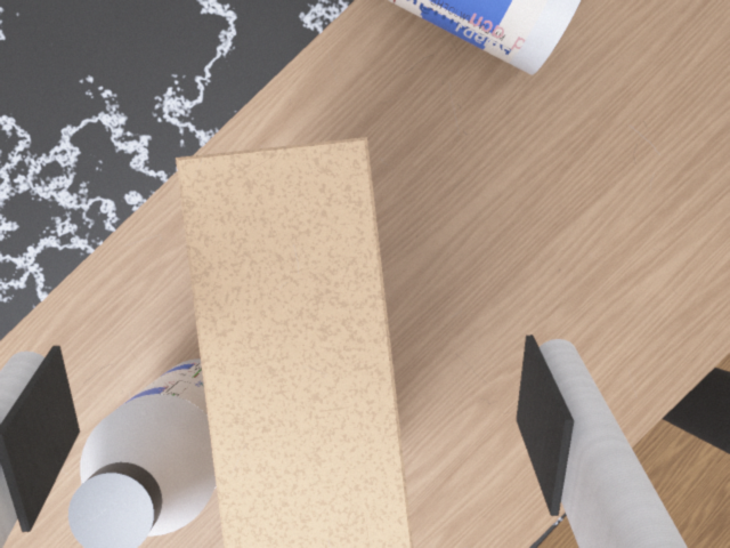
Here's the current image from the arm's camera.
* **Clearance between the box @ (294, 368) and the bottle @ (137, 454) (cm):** 2.6
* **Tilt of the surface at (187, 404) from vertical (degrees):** 0
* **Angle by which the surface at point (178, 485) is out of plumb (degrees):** 25
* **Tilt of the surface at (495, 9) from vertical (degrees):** 51
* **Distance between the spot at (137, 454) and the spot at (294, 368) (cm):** 13.7
